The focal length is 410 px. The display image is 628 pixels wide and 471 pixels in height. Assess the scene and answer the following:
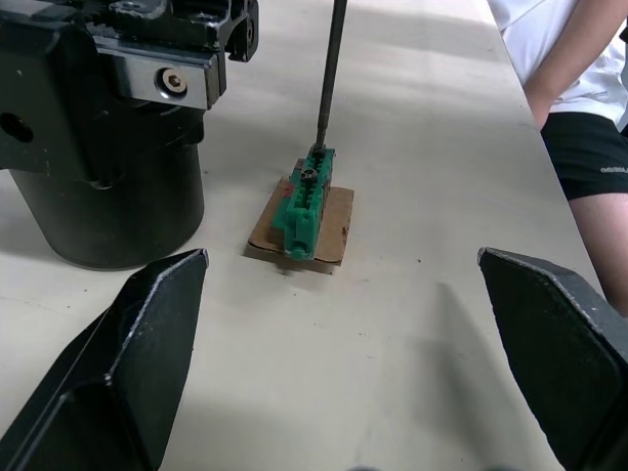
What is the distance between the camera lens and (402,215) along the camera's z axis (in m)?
0.145

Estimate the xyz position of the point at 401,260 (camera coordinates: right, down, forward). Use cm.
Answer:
(2.8, 0.8, 12.9)

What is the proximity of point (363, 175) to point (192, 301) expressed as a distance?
91mm

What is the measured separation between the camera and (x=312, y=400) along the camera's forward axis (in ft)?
0.314

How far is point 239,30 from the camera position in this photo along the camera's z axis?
89 mm

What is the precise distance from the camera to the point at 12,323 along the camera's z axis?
0.331 feet

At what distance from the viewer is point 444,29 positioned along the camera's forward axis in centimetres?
30.7

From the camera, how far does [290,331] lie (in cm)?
10.8

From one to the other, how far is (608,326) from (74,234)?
0.116 metres

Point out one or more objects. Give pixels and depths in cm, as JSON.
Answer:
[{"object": "little green block", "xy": [304, 208], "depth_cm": 11.5}]

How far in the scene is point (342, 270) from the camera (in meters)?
0.124

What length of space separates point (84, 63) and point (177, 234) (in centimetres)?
5.7

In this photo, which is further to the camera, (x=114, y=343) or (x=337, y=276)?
(x=337, y=276)

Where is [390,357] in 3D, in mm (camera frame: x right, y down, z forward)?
(20, 32, 106)

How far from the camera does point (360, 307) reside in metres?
0.115

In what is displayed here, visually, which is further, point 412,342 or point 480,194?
point 480,194

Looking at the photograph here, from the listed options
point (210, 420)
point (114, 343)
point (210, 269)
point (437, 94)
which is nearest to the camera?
point (114, 343)

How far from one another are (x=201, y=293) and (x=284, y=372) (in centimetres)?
2.9
